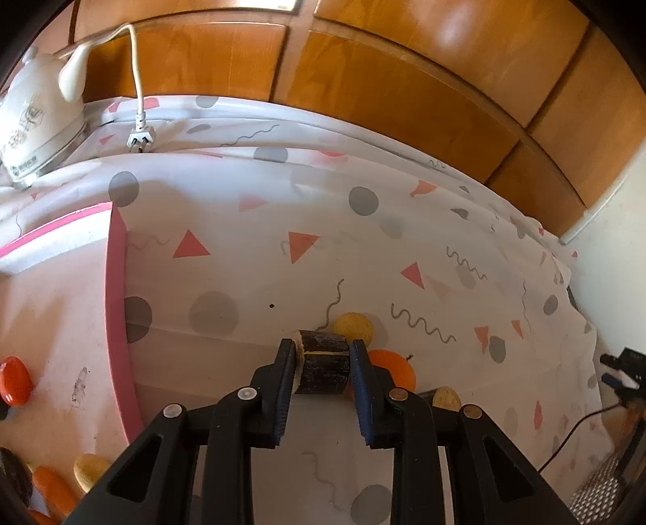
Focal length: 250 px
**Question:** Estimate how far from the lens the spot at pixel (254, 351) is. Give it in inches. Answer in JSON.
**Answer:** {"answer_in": 5.4}

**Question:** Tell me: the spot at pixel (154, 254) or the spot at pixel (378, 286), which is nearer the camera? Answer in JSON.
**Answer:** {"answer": "spot at pixel (154, 254)"}

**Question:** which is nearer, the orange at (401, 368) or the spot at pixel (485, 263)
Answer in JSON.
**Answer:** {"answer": "orange at (401, 368)"}

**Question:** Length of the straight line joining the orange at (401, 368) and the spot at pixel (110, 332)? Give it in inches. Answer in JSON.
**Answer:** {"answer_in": 6.0}

